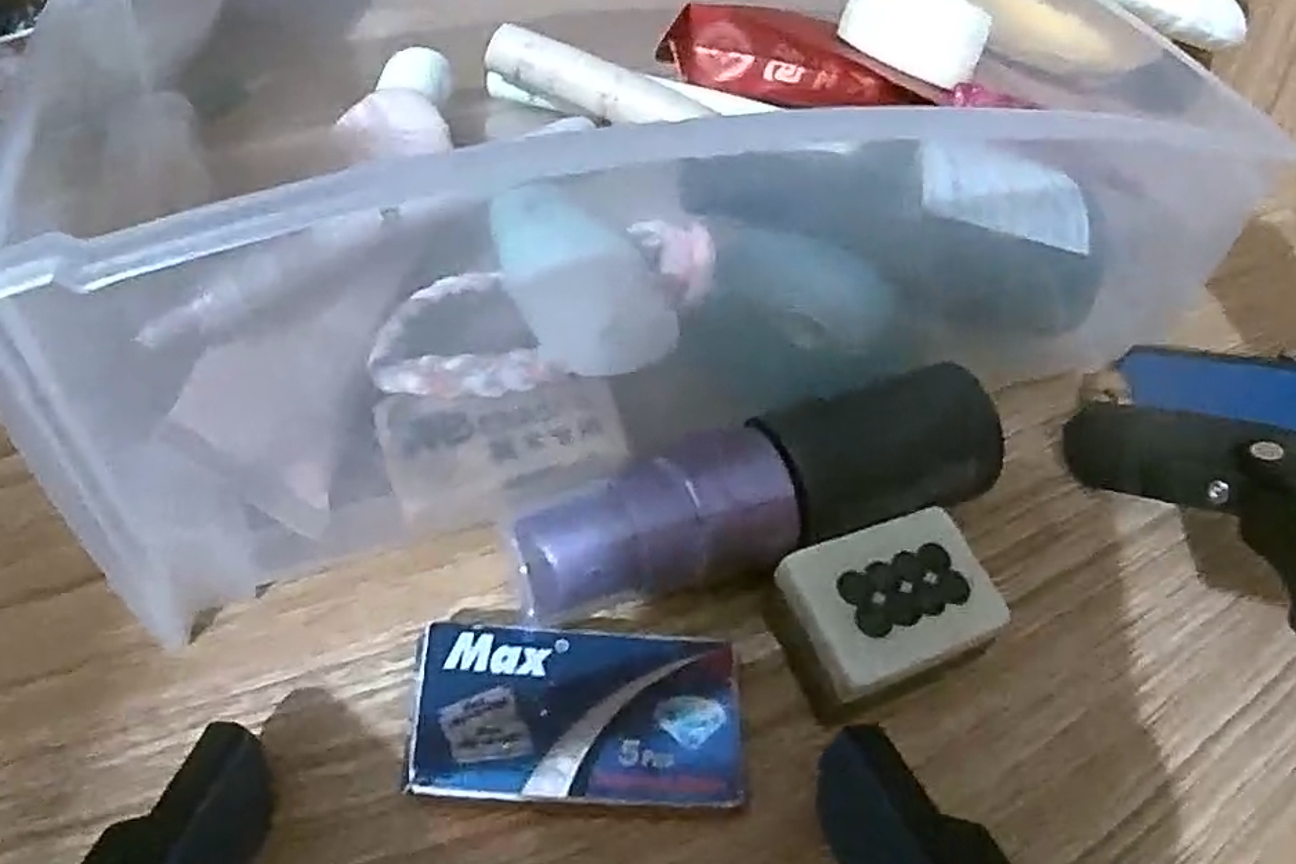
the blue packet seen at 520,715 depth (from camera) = 12.0 cm
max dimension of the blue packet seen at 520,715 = 4.8 cm
